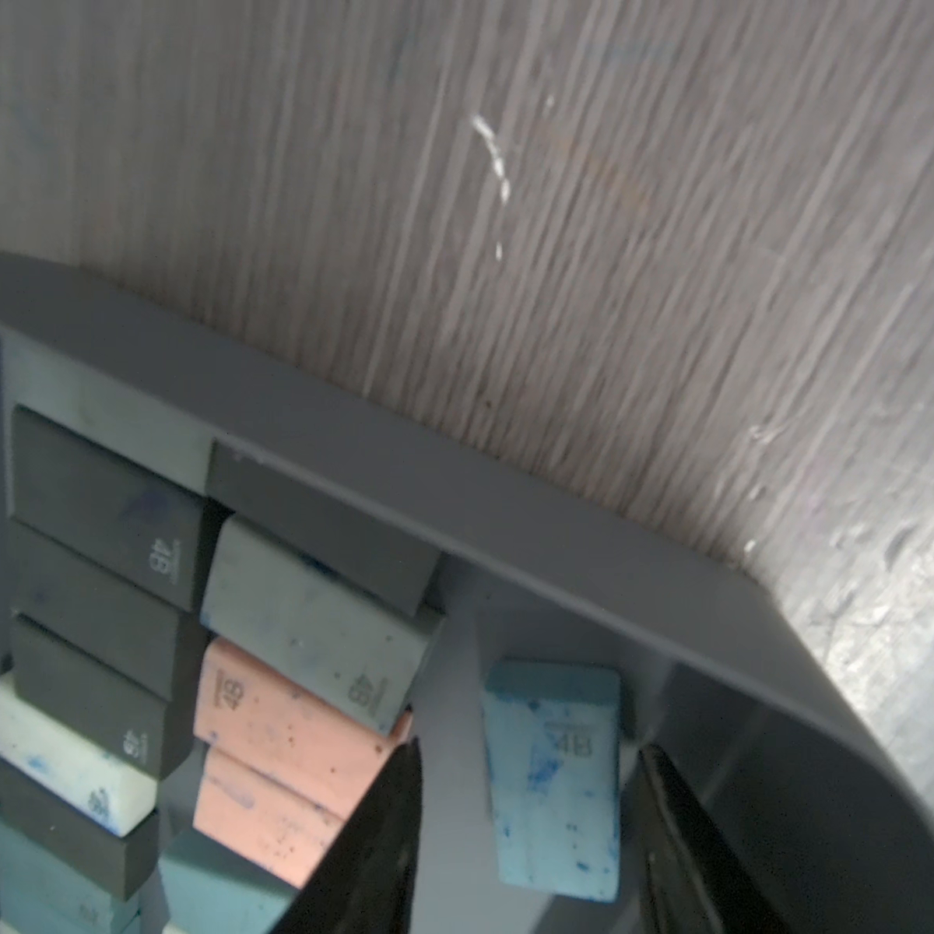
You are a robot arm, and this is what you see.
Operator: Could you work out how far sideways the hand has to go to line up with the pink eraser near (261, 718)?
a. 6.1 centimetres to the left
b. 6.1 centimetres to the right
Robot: a
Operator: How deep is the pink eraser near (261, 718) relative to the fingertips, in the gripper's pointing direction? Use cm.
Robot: 1.5 centimetres
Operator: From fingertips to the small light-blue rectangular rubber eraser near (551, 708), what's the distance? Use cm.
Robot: 1.0 centimetres
